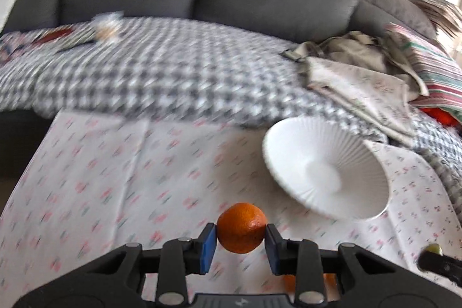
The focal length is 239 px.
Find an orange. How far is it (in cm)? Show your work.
Location: (241, 228)
Endpoints: (235, 253), (246, 202)
Apparent size = √((246 - 235)² + (253 - 202)²) = 52 px
True size ≈ 3.2 cm
Depth = focal length × true size / apparent size = 239 × 3.2 / 52 = 14.7 cm
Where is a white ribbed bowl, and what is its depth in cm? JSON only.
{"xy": [326, 168], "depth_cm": 38.4}
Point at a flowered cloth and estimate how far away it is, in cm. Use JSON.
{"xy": [115, 165], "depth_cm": 30.6}
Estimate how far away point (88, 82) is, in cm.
34.4
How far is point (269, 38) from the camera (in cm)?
73.1
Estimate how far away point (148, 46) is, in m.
0.443
